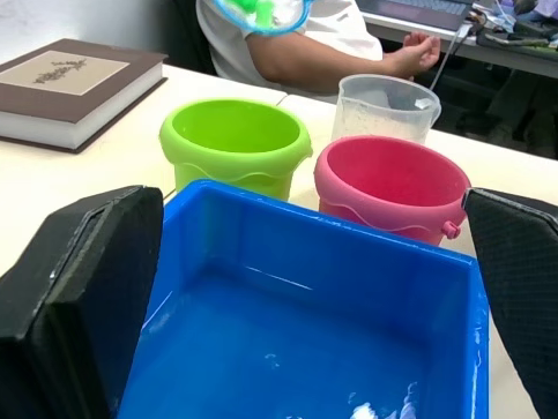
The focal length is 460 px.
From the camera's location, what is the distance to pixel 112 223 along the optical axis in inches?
2.78

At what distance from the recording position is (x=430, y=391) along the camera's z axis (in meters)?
0.242

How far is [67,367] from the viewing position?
0.198 feet

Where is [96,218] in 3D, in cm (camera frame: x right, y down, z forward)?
(-2.8, 0.1, 7.1)

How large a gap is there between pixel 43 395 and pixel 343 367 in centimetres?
23.1

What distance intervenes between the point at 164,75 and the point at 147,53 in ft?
0.133

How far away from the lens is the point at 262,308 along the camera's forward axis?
0.301 meters

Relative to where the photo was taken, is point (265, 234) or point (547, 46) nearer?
point (265, 234)

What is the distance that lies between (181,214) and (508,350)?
0.723 feet

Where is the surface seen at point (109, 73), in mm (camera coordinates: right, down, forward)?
(-222, -178, 602)

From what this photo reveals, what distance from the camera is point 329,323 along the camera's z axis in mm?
295

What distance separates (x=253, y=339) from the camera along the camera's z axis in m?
0.279

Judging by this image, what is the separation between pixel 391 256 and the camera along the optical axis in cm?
26.8

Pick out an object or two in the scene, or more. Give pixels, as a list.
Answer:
- clear cup (385, 105)

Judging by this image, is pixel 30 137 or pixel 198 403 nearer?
pixel 198 403

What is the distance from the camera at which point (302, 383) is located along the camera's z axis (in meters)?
0.255

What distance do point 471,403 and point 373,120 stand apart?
0.912ft

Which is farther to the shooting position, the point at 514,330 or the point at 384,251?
the point at 384,251
